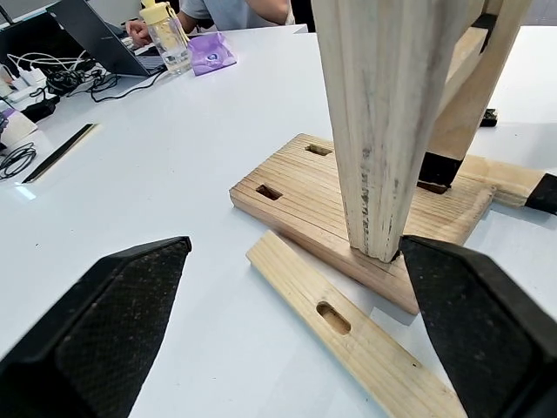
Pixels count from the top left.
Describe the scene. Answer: Two dark gripper fingers reach over a white table holding pale wooden parts, including a slotted board, a slotted bar and upright pieces, some with black ends. Behind them are a laptop, tangled cables, a clear bottle with a yellow lid and a purple packet. A person sits at the far side of the table, only partly in view.
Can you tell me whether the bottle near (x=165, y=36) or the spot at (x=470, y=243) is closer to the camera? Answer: the spot at (x=470, y=243)
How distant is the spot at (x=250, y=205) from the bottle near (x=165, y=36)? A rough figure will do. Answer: 28in
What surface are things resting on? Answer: A glossy white tabletop.
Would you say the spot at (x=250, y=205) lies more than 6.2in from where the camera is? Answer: yes
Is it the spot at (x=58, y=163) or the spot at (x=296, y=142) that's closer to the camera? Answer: the spot at (x=296, y=142)
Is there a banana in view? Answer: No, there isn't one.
